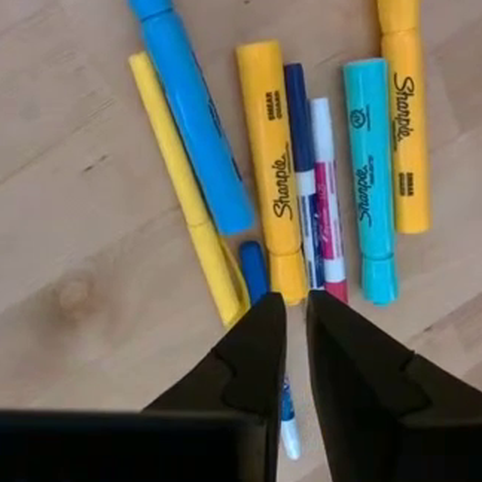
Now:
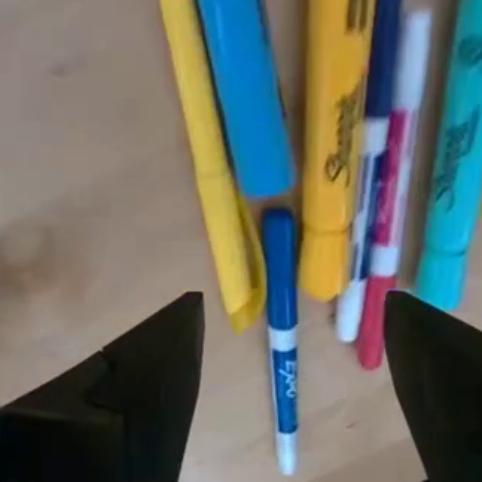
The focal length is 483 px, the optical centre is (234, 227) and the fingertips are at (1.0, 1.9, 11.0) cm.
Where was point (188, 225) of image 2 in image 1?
[186, 261]
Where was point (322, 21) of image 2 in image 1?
[253, 115]
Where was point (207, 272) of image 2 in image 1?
[205, 294]
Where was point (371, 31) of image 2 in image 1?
[287, 116]
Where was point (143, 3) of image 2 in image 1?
[139, 120]
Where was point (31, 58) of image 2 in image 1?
[71, 164]
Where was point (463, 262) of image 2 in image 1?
[392, 264]
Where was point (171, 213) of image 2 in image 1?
[173, 254]
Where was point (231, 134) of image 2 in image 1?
[207, 195]
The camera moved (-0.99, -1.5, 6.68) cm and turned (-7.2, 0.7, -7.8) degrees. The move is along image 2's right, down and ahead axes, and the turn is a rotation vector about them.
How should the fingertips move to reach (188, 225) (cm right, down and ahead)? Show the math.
Same point in image 1: (186, 261)
Lens distortion: small
Corrected for the turn = (186, 261) rotated by (7.2, -0.7, 7.8) degrees = (180, 193)
Disparity in y = 193 - 225 = -32 px
Pixels from centre = 193 - 227 = -34 px
Depth = (focal length × move down - pixels from centre × move ahead) / disparity = (483 × (-1.5) - (-34) × 6.68) / (-32) = (-724.5 - (-227.12)) / (-32) = -497.38 / (-32) = 15.5 cm
Right of the camera = (x - centre x) × depth / focal length = (188 - 234) × 15.5 / 483 = -1.5 cm
Down from the camera = (y - centre y) × depth / focal length = (225 - 227) × 15.5 / 483 = -0.1 cm
From the fingertips = (right, down, depth) - fingertips = (-1.5, -0.1, 15.5) - (1.0, 1.9, 11.0) = (-2.5, -2.0, 4.5) cm
Between the fingers? no
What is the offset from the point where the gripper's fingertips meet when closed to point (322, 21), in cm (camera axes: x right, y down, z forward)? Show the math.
Same point in image 1: (253, 115)
Lens distortion: small
Corrected for the turn = (253, 115) rotated by (7.2, -0.7, 7.8) degrees = (268, 52)
Disparity in x = 268 - 322 = -54 px
Pixels from centre = 268 - 234 = 34 px
Depth = (focal length × move right - pixels from centre × move ahead) / disparity = (483 × (-0.99) - 34 × 6.68) / (-54) = (-478.17 - 227.12) / (-54) = -705.29 / (-54) = 13.1 cm
Right of the camera = (x - centre x) × depth / focal length = (322 - 234) × 13.1 / 483 = 2.4 cm
Down from the camera = (y - centre y) × depth / focal length = (21 - 227) × 13.1 / 483 = -5.6 cm
From the fingertips = (right, down, depth) - fingertips = (2.4, -5.6, 13.1) - (1.0, 1.9, 11.0) = (1.4, -7.5, 2.1) cm
Between the fingers? no
